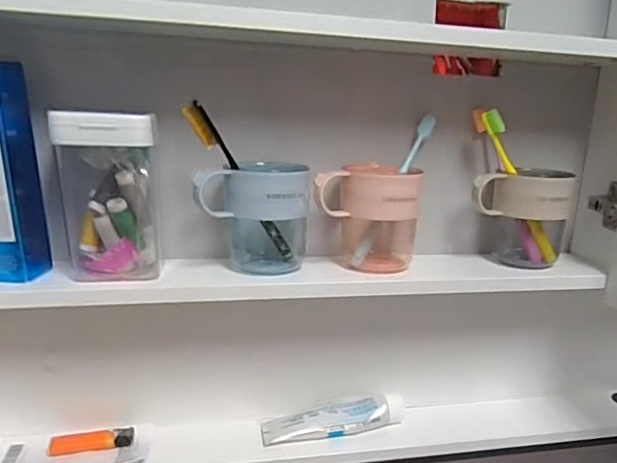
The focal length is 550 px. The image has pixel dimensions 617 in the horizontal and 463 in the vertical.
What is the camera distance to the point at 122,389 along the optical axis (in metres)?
0.617

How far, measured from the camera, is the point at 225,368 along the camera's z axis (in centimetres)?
64.5

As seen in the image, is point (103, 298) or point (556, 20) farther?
point (556, 20)

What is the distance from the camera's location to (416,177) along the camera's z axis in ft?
1.810

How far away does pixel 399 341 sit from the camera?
0.717m

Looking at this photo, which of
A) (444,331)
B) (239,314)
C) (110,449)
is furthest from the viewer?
(444,331)

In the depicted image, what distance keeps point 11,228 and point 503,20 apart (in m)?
0.532

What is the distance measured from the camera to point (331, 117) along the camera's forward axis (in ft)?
2.070

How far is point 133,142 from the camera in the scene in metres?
0.502

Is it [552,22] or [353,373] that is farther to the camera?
[353,373]

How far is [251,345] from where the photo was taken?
0.651 metres

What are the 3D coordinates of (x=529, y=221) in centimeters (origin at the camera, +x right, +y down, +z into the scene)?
(24.3, -1.0, 59.3)

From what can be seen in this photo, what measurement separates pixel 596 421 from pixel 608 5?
499mm

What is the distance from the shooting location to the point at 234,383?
647 mm

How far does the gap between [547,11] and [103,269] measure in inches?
21.14

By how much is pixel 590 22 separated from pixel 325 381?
1.711 ft

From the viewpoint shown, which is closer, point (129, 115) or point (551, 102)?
point (129, 115)

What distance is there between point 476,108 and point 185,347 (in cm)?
42.2

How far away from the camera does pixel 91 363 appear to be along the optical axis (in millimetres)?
609

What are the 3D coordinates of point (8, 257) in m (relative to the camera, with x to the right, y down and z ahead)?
(-0.264, 0.027, 0.517)

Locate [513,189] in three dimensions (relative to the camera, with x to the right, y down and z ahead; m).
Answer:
(0.222, -0.043, 0.592)

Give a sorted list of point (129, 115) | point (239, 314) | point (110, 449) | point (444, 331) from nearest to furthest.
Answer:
point (129, 115) → point (110, 449) → point (239, 314) → point (444, 331)

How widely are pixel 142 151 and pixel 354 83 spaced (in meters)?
0.236
